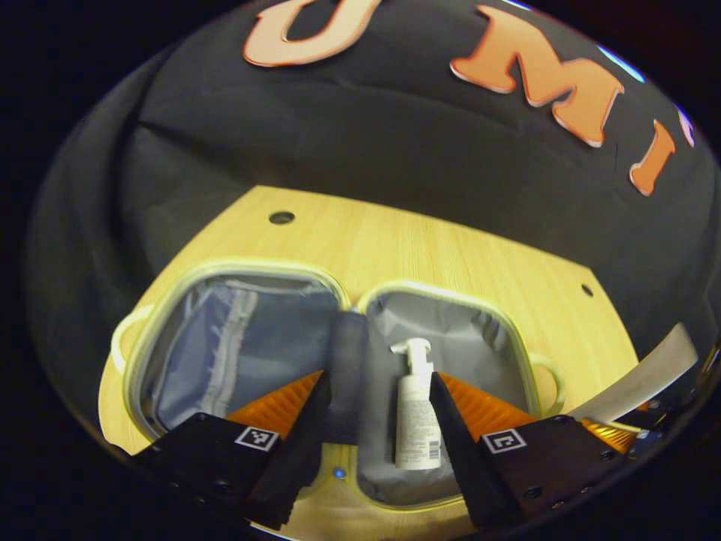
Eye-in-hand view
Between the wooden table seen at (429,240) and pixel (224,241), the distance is 0.43 metres.
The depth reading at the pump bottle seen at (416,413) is 0.19 metres.
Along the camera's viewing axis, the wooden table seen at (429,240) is 0.52 metres out.
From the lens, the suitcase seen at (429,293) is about 0.31 metres away.
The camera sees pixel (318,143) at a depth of 0.45 metres.
